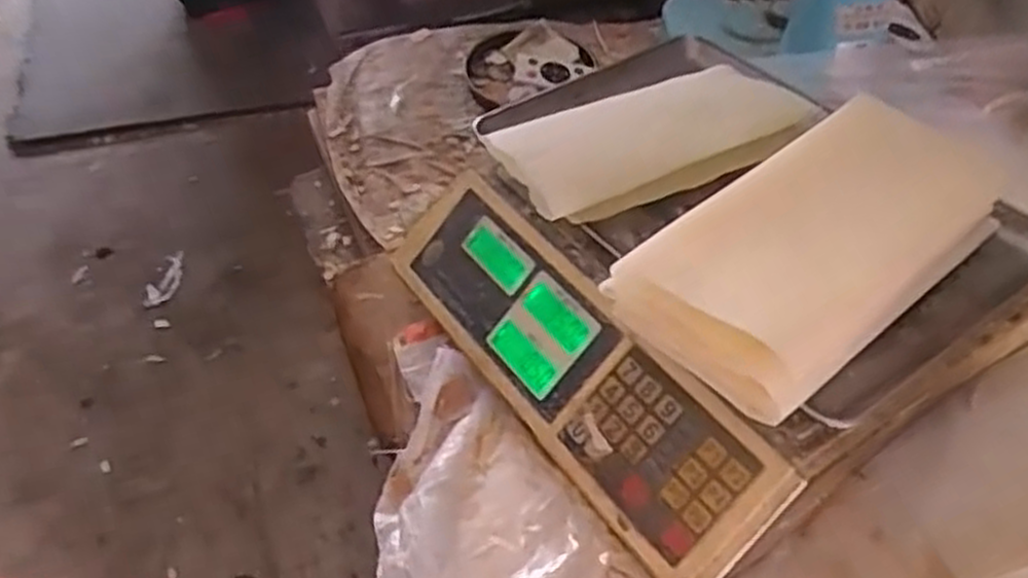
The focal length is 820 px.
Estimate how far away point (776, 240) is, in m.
0.451
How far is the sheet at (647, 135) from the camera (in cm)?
56.9
